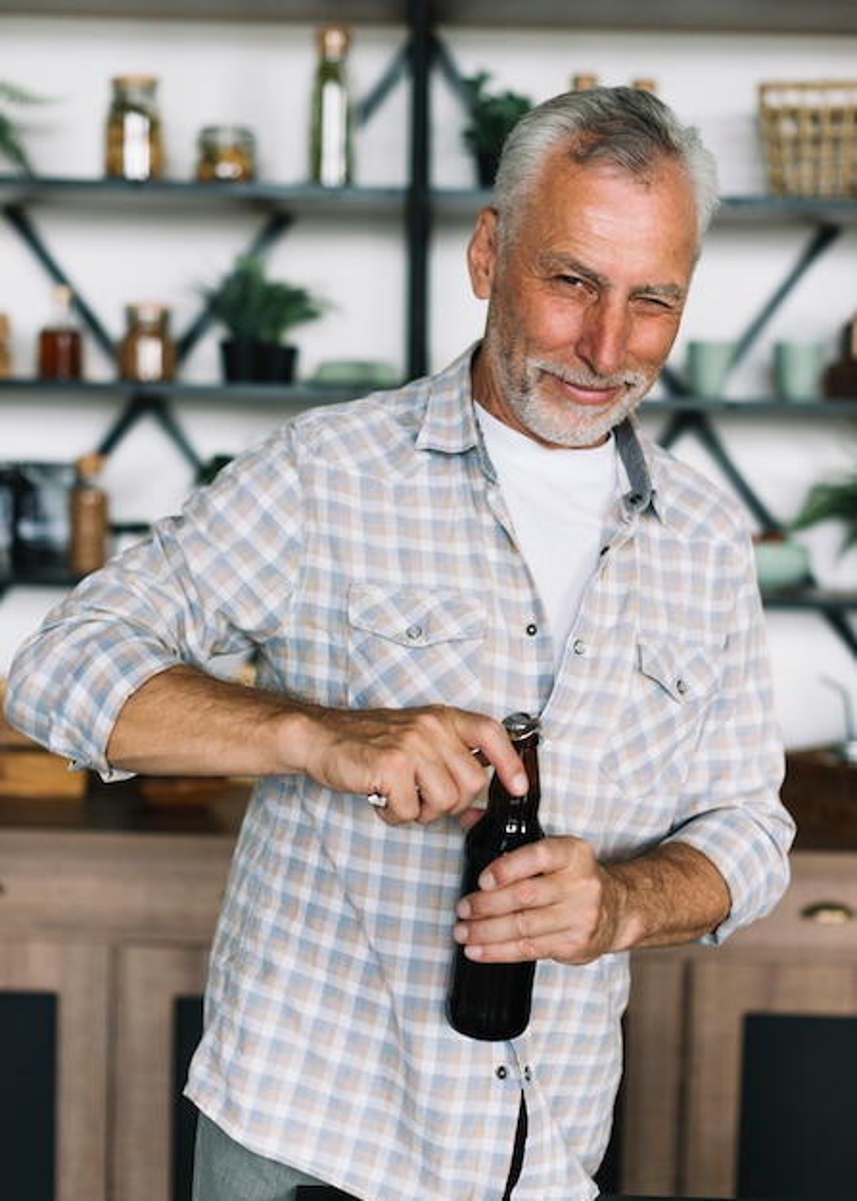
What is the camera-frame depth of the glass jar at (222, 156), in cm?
302.3
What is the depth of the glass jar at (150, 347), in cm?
306.6
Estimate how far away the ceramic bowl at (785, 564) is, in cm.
305.7
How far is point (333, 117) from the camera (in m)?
2.99
